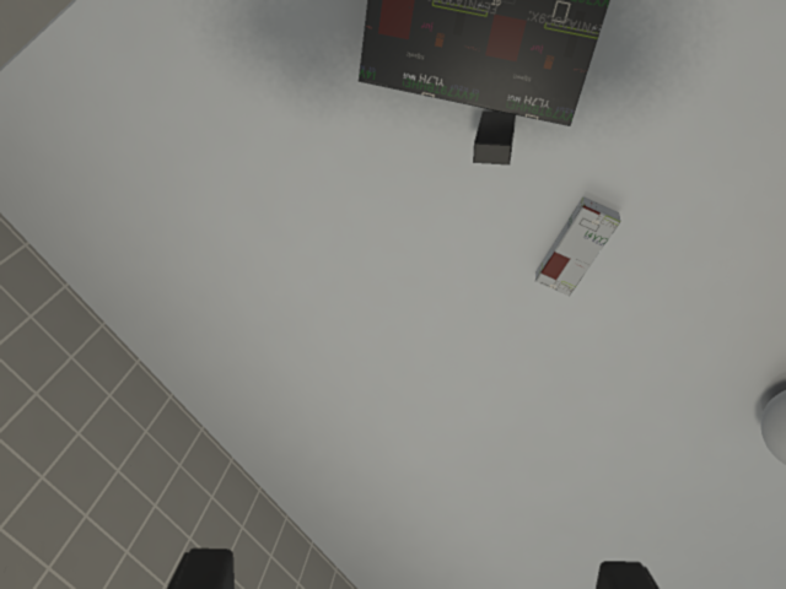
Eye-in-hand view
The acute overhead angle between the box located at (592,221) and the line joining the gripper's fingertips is 72 deg.
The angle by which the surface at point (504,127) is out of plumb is 0 deg.
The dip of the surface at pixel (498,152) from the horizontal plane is 0 deg.
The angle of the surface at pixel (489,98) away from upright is 90 deg.
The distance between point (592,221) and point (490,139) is 93 mm.
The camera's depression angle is 55 deg.
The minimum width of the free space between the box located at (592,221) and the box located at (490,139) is 59 mm.
